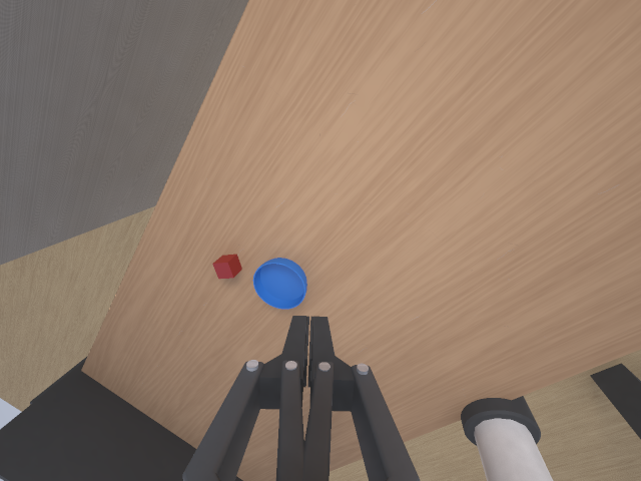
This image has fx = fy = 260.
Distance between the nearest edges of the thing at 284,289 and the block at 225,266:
25 mm
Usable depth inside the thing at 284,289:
14 mm
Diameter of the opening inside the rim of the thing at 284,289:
66 mm
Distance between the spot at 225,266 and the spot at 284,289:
81 mm
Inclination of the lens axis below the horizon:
62 degrees
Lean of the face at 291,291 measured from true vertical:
90 degrees
